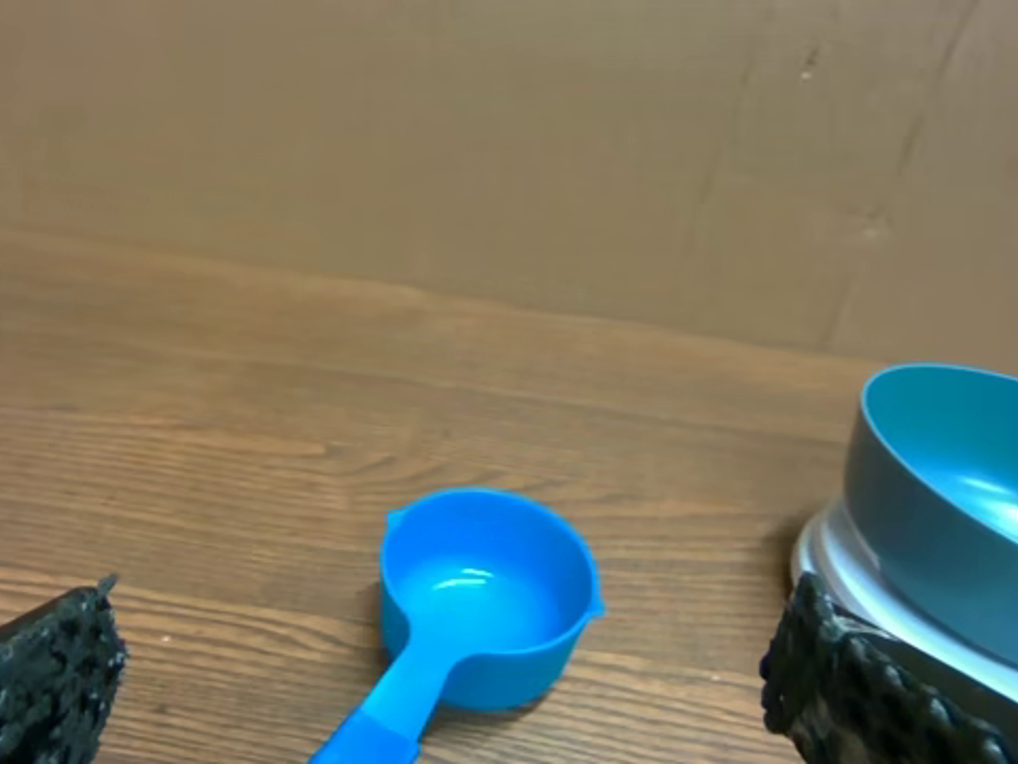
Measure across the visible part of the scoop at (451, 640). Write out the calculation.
Physical span ≈ 6.8 cm
Edge pixels: (382, 619), (558, 674)
Span in the image = √((558 − 382)² + (674 − 619)²) = 184 px
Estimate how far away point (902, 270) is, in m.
0.586
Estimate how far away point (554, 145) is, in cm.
55.3
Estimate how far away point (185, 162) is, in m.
0.573
